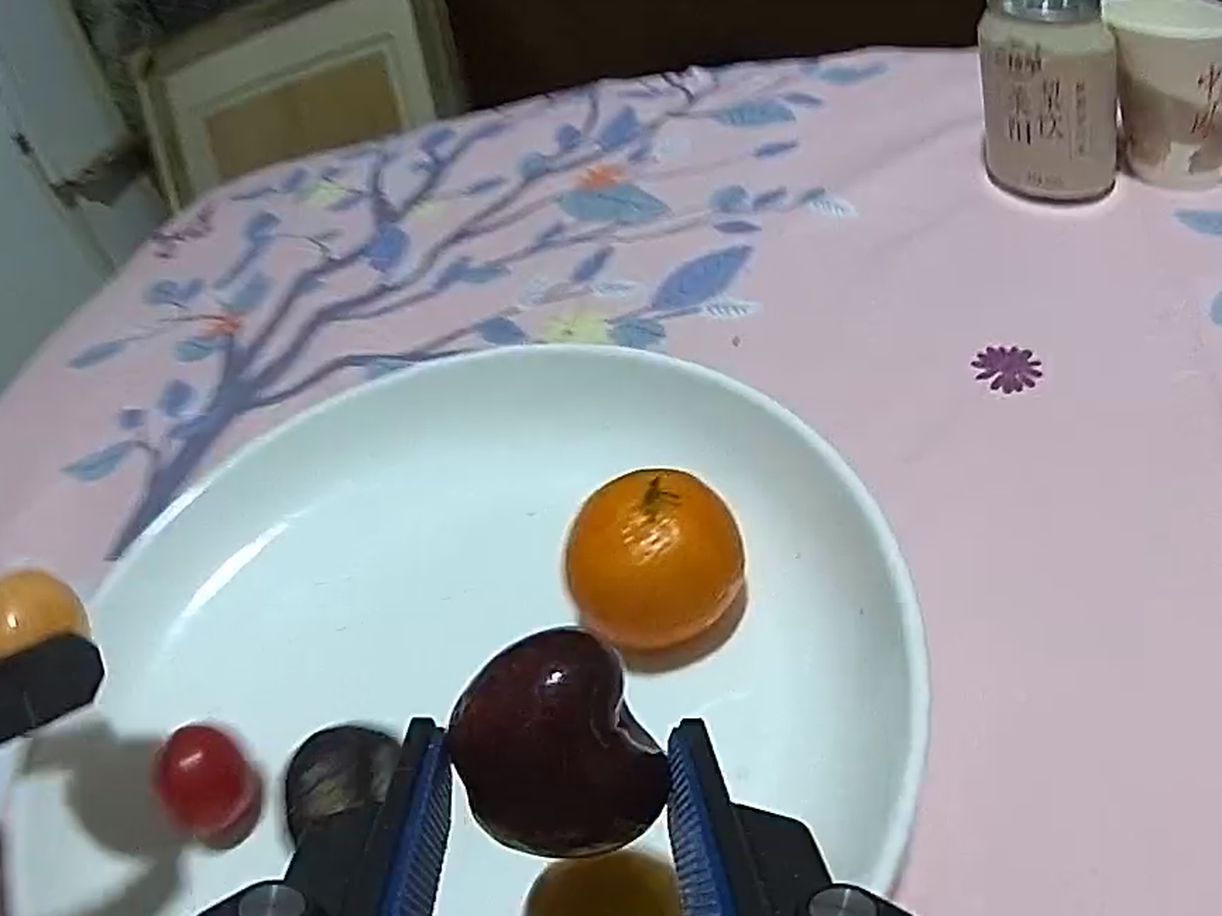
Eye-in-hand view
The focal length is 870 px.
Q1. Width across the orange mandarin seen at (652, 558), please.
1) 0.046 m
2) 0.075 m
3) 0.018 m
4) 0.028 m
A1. 1)

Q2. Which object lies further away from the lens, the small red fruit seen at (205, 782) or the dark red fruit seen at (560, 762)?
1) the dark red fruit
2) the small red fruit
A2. 2)

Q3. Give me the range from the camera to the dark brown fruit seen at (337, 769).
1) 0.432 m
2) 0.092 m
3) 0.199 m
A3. 3)

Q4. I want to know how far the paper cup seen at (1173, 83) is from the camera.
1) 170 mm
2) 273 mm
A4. 2)

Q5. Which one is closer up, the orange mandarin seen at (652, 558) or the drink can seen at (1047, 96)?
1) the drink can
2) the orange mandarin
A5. 2)

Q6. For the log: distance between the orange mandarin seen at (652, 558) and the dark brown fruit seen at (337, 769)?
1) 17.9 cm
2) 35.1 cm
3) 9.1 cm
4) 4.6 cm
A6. 3)

